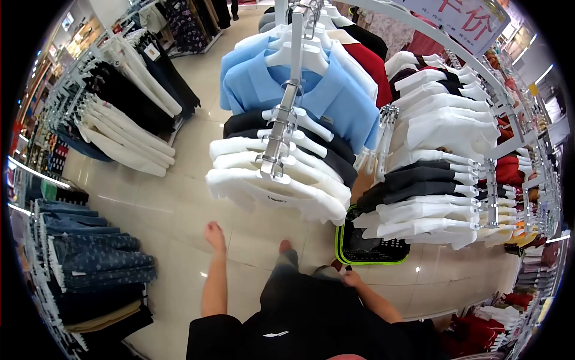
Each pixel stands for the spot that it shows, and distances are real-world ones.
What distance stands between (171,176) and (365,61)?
6.040ft

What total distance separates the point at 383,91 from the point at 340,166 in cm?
29.1

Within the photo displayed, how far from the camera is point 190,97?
150.7 cm

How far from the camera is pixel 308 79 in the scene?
0.39 m

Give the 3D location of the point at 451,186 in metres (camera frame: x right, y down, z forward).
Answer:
(0.514, 0.011, 0.437)

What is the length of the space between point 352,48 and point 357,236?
132.6cm

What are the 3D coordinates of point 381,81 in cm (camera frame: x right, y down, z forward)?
(26.2, -30.0, 44.5)

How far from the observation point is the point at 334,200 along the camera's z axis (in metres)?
0.45

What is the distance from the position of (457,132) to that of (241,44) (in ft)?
2.21

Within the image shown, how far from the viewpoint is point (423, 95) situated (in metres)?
0.47

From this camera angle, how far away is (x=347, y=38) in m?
0.35

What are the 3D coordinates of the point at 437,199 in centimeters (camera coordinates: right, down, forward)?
(44.1, 5.0, 44.0)

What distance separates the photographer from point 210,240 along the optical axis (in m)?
0.59

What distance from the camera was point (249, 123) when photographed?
18.91 inches

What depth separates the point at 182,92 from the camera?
54.08 inches

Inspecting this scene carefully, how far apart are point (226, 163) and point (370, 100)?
1.290 ft

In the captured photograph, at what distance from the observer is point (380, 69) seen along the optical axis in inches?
16.03

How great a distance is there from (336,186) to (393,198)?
0.816ft
